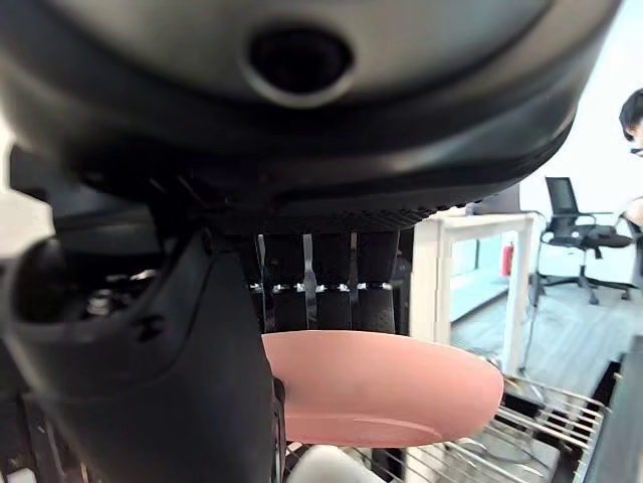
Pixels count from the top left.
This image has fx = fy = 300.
More than 7cm between the camera and point (202, 97)?
A) Yes
B) No
B) No
Point (459, 377) is how far from the camera?
A) 12.5cm
B) 20.2cm
A) 12.5cm
Is point (27, 302) at less than 3cm from the camera?
A) Yes
B) No
B) No
Find the real distance, not the image one, between point (459, 377) and point (490, 401).
A) 3.5cm
B) 1.7cm
B) 1.7cm
How far into the scene is point (490, 401), counting from the camera?
A) 22.1cm
B) 12.6cm
B) 12.6cm
What's the distance to point (533, 225) from the camera position?
A) 93.3cm
B) 42.7cm
C) 19.6cm
A) 93.3cm
